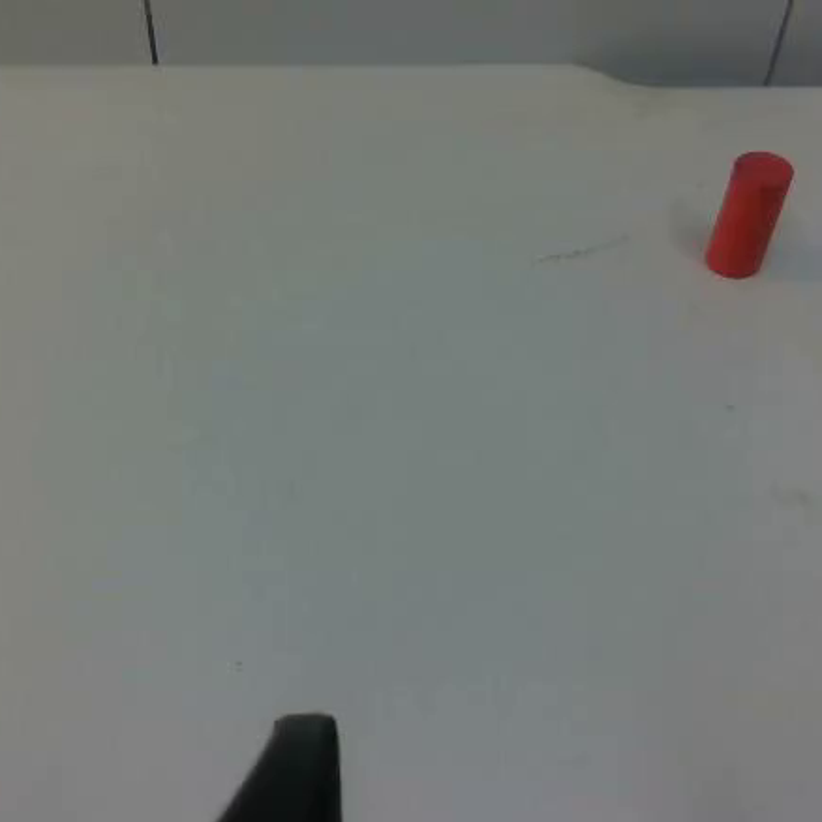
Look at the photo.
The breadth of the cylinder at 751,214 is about 0.029 m.
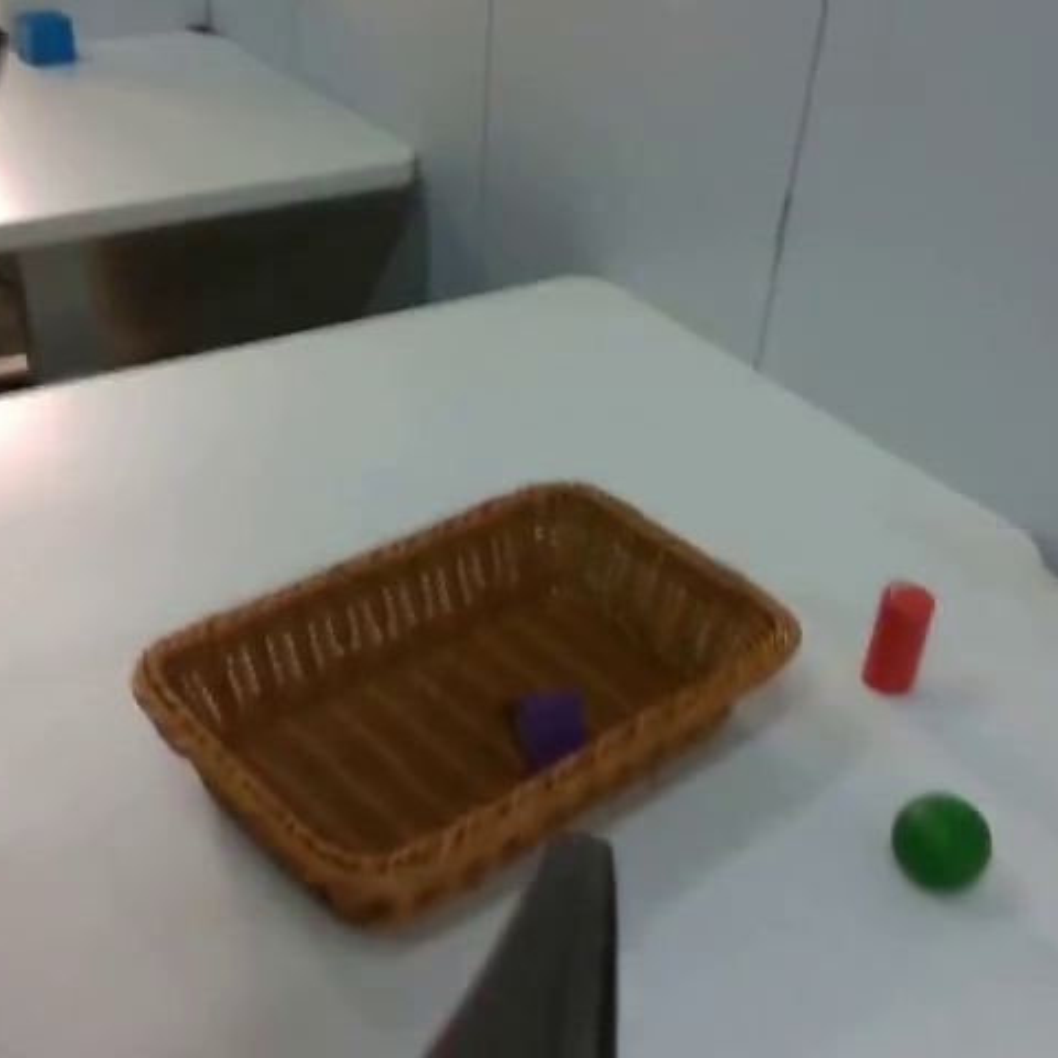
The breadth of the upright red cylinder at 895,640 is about 0.029 m.
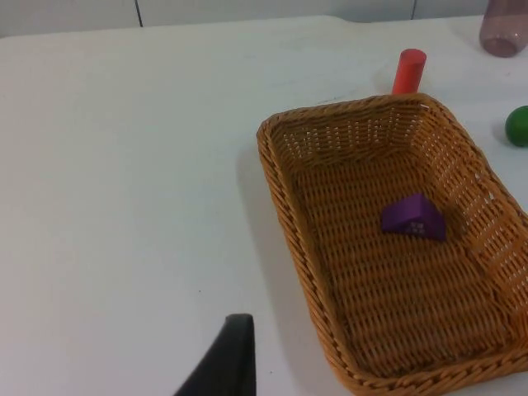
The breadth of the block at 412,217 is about 0.041 m.
